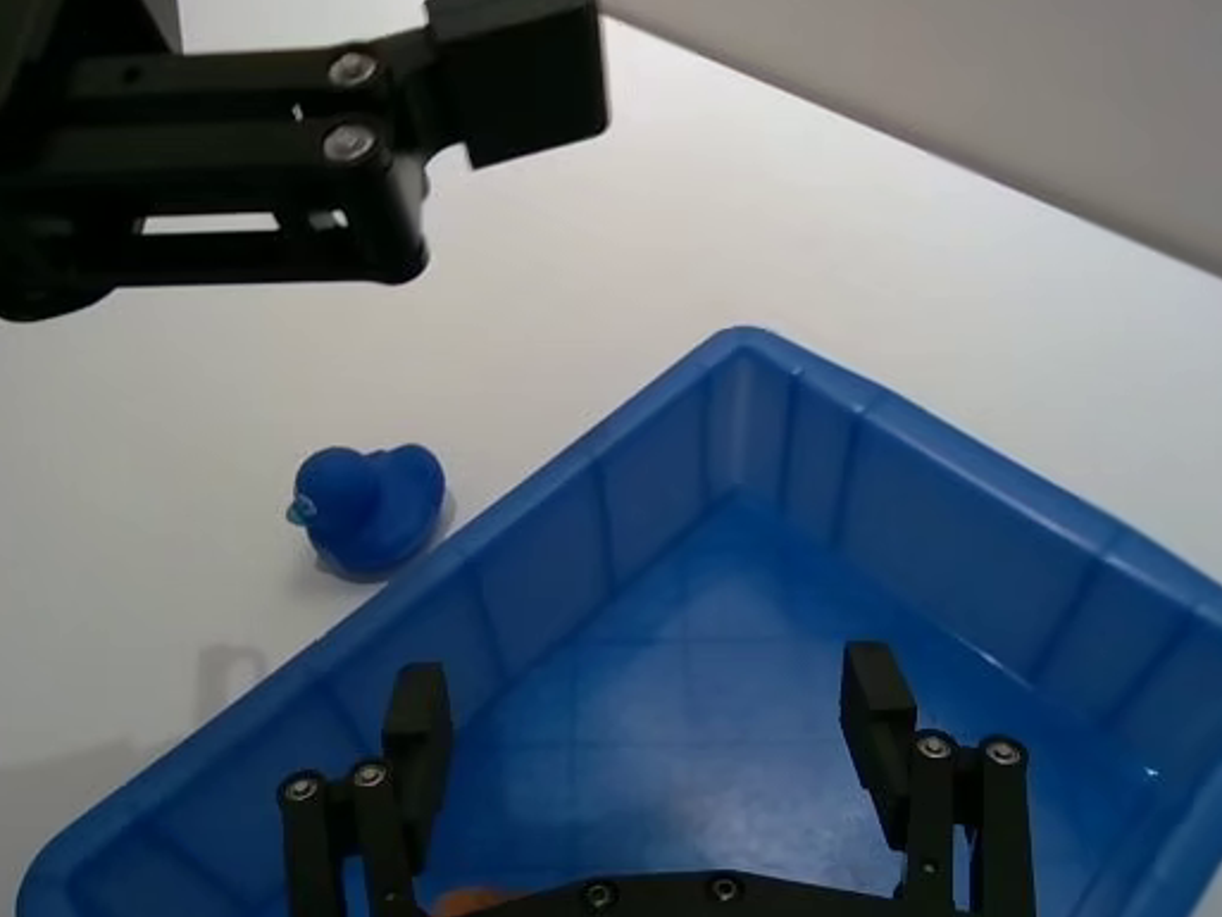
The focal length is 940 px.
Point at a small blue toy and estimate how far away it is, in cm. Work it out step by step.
Position in the image: (370, 508)
Edges: (286, 514), (441, 509)
Size in the image = √((441 - 286)² + (514 - 509)²) = 155 px
Real size ≈ 5.1 cm
Depth = focal length × real size / size in the image = 940 × 5.1 / 155 = 30.9 cm
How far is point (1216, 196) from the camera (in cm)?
40.2
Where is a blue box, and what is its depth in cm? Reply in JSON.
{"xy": [639, 620], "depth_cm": 30.7}
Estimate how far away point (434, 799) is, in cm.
14.0
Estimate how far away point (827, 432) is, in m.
0.286
